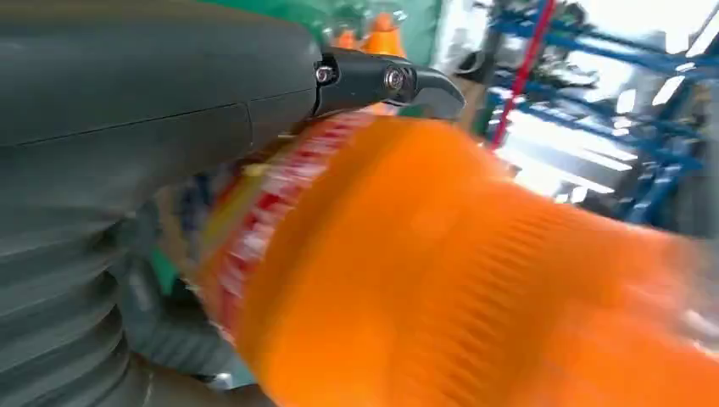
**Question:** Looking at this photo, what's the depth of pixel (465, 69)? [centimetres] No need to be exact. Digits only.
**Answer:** 105

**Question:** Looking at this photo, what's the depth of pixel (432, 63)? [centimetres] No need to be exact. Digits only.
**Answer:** 89

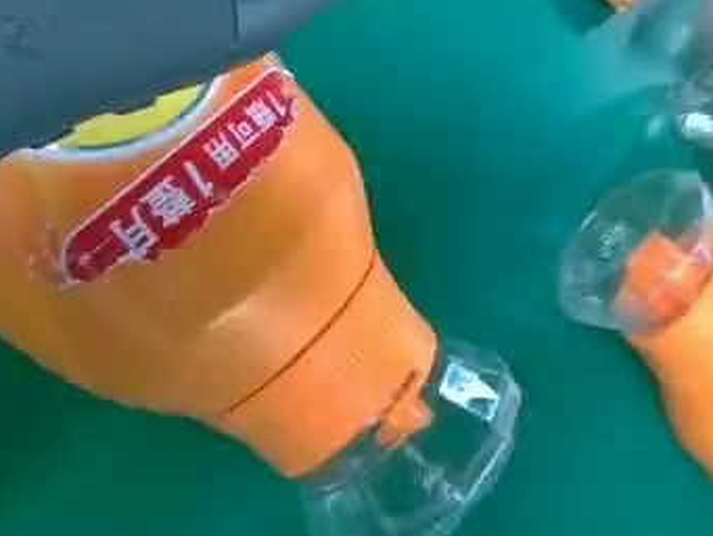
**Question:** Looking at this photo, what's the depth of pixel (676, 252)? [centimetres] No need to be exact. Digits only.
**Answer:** 28

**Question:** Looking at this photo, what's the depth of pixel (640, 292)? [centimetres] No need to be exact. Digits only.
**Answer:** 28

